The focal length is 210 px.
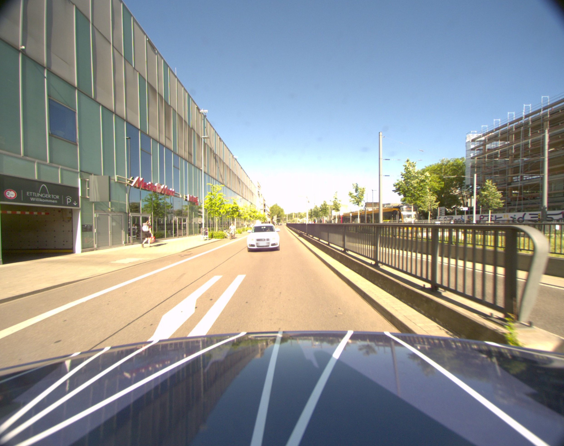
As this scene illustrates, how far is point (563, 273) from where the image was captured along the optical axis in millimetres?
5677

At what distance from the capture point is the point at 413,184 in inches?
537

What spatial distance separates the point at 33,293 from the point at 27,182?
687 centimetres

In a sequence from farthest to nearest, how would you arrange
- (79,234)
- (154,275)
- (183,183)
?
1. (183,183)
2. (79,234)
3. (154,275)

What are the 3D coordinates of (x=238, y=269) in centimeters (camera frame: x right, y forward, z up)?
(-171, 807, -183)

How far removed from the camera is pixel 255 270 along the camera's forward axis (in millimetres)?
7785

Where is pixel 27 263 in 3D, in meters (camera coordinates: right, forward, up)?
(-11.37, 9.19, -1.83)

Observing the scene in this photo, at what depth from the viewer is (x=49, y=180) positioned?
1013 cm

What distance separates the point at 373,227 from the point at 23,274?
2023 cm

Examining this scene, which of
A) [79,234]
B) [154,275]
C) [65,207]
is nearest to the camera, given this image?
[154,275]

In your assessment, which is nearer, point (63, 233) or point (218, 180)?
point (63, 233)

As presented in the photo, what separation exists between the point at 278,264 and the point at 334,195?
2815 cm

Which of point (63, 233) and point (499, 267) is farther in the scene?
point (63, 233)

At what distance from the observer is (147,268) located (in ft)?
29.3

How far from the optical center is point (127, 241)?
49.5 feet

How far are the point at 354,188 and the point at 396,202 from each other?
2557 centimetres

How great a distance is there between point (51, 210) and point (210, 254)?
938 cm

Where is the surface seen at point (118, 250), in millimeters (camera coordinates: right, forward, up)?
(-10609, 13343, -1799)

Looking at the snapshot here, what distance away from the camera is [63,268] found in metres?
8.41

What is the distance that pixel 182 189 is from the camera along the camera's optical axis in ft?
77.3

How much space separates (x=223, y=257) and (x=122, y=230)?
902 centimetres

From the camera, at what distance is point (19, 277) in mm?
7098

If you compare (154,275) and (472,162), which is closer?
(154,275)
